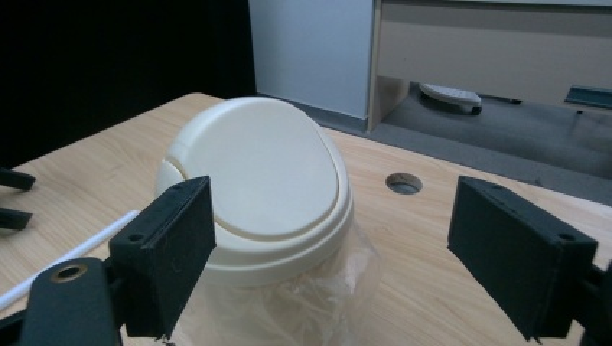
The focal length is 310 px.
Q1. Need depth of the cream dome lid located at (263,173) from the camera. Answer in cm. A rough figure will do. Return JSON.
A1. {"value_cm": 18}

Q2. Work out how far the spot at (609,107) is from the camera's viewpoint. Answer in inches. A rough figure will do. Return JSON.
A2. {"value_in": 43}

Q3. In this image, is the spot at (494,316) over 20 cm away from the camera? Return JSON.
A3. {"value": true}

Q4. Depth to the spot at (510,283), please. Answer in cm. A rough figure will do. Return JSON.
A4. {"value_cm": 7}

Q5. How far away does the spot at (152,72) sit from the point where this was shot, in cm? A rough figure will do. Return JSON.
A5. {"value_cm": 152}

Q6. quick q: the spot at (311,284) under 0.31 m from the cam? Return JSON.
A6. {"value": true}

